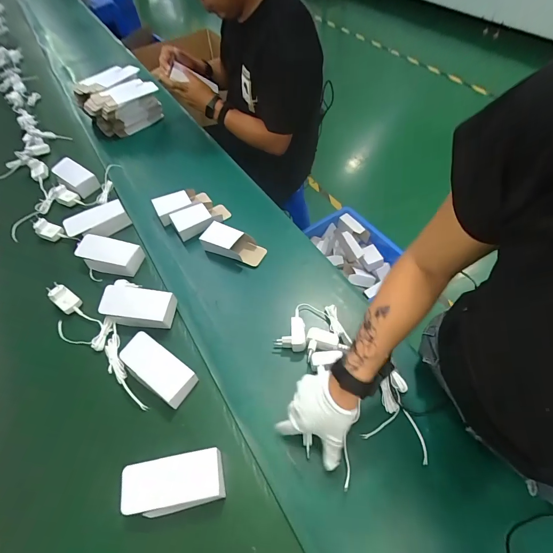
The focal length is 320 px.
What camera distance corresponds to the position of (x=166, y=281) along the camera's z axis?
755 mm

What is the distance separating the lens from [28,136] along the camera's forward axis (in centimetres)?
111.6

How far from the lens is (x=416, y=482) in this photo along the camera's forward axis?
1.637 ft

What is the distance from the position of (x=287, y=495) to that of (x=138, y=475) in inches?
9.04

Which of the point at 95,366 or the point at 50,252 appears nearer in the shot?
the point at 95,366

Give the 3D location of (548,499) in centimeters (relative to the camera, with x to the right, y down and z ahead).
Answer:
(36.5, 29.8, 43.5)

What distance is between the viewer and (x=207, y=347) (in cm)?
65.4

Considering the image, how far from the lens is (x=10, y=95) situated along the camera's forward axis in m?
1.35

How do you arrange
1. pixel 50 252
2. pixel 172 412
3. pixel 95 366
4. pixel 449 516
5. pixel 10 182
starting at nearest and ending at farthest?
pixel 449 516 < pixel 172 412 < pixel 95 366 < pixel 50 252 < pixel 10 182

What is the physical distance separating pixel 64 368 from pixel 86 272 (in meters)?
0.22

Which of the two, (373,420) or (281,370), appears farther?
(281,370)

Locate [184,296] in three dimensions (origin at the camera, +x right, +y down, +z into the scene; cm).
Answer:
(-20.5, 4.5, 72.8)

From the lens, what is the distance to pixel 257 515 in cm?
48.8

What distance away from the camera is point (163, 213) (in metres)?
0.82

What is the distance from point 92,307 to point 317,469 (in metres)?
0.56

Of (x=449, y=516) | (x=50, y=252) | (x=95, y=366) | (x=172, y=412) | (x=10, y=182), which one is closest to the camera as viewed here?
(x=449, y=516)

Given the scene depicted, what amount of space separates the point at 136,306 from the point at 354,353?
1.512 ft

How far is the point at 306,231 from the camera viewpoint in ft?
4.32

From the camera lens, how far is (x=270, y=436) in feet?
1.78

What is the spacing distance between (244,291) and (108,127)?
83.0cm

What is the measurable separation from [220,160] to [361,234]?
0.64m

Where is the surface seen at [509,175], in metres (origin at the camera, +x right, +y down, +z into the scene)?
(0.156, -0.067, 0.218)
